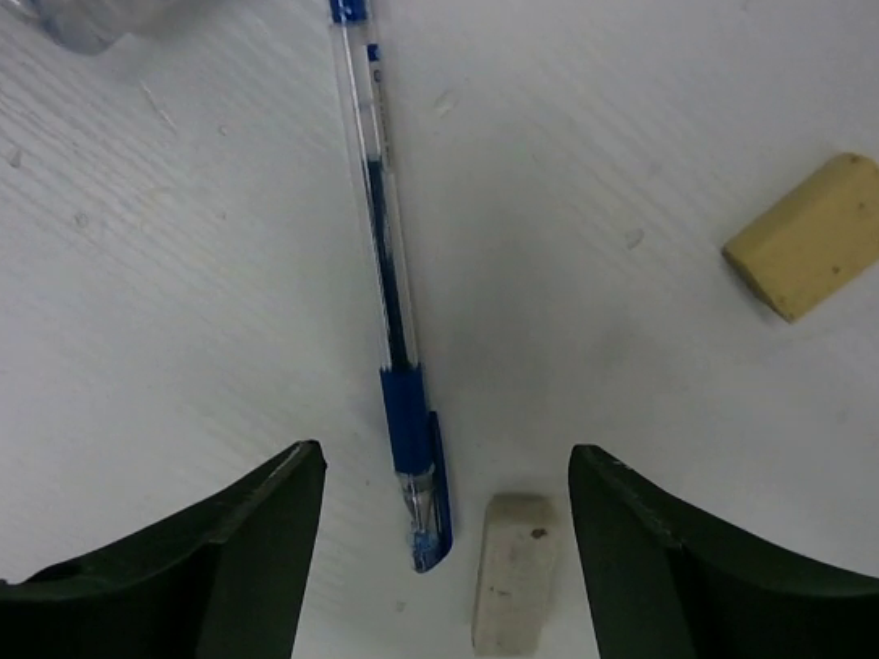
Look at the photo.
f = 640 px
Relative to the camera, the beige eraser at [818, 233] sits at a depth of 135 mm.
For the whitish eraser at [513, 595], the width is 22 mm.
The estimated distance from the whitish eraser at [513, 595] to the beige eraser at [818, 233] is 122 mm.
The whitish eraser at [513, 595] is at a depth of 184 mm.
